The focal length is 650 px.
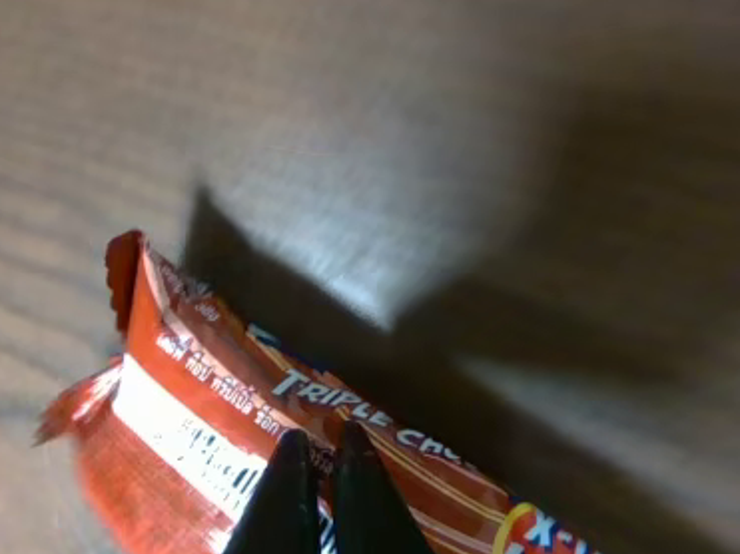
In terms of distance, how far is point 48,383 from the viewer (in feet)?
0.453

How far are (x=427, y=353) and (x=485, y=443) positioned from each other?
19 mm

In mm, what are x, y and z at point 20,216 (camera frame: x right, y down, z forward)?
(-74, -13, 131)

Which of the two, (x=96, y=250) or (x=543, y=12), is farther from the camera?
(x=96, y=250)

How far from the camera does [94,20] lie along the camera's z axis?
117 mm

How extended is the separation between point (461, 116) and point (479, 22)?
15 mm

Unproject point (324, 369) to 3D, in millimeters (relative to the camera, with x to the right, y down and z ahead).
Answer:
(-8, 17, 117)

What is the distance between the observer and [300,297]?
0.120 m

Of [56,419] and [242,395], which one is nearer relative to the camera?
[242,395]

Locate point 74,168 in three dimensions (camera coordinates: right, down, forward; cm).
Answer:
(-6.0, -2.2, 12.5)

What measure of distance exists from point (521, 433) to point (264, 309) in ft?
0.166

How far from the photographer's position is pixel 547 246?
0.108m

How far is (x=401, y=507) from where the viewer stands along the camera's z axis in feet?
0.233

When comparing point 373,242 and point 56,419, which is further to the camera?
point 56,419

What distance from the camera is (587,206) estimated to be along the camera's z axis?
105mm

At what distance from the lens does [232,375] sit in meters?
0.104

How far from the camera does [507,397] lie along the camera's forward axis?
11.5 cm

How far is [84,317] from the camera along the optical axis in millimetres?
132

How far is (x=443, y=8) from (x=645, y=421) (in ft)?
0.243

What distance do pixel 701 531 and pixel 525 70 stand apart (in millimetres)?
80
